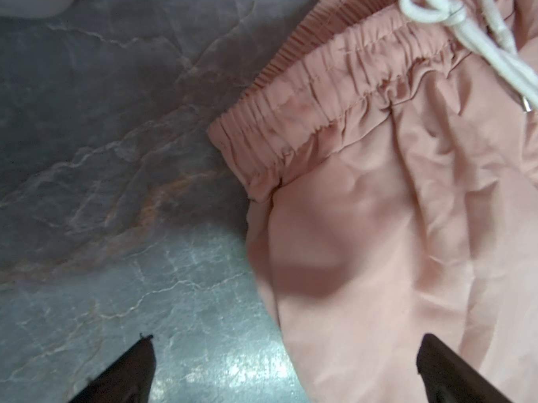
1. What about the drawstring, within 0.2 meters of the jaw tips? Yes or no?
yes
